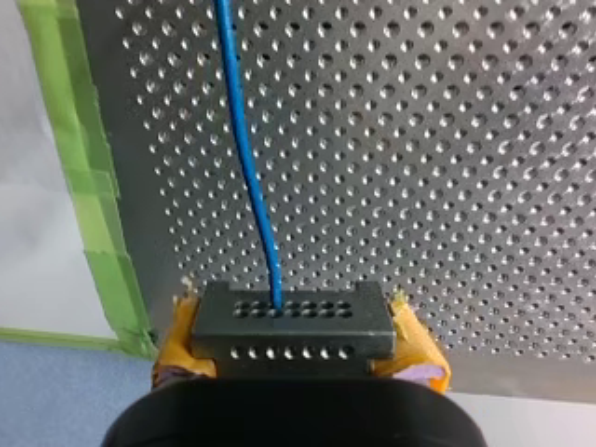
Looking from the camera, how much further away is the spot at pixel (116,395) than the spot at pixel (500,69)? (Unit: cm) A rough figure will do. Digits only.

31

Looking from the camera, how much further away is the spot at pixel (436,280) than the spot at pixel (170,49)? (Unit: cm) A rough figure will do. Digits only.

10

What depth would a depth sensor at the camera report for the spot at pixel (568,330)? (Unit: cm) A rough figure will do. Digits only.

48

Along the viewing direction, how far away is the spot at pixel (274,235)? (Unit: cm) A rough figure will do. Digits only.

46

I want to know how far the spot at pixel (103,181) is from the camera. (Unit: cm) A rough figure will do. Digits only.

45

Estimate the distance that separates the spot at pixel (170,49) and the spot at pixel (103,181). (Unit: cm) A rough figure will do. Digits only.

13

How far from the spot at pixel (568,330) is the spot at pixel (436,280)? (Unit: cm) A rough figure will do. Digits only.

12

